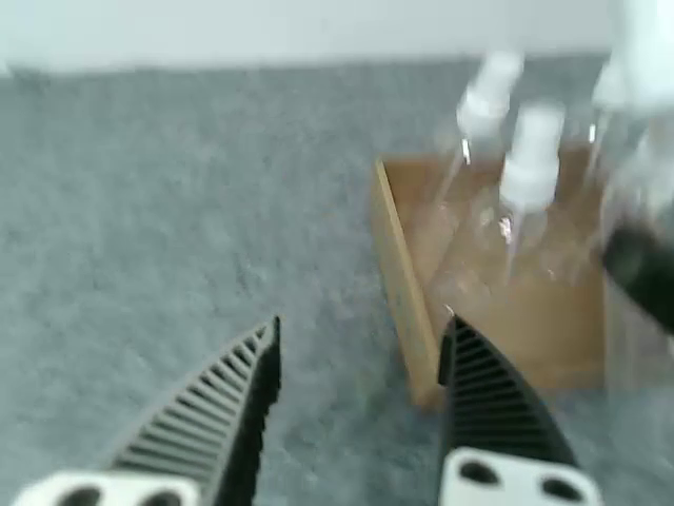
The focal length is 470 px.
Does the spot at pixel (472,432) or the worktop located at (159,211) sit farther from the camera? Reply in plain English.
The worktop located at (159,211) is further.
What is the depth value of the spot at pixel (561,278)? Answer in mm. Reply in plain English.
Approximately 294 mm.
Is the spot at pixel (420,246) more than 400 mm from where the picture was taken? (Y/N)
N
How much distance separates the camera from the spot at pixel (476,451)? Answer in mm. Reply in plain English.
It's about 76 mm away.
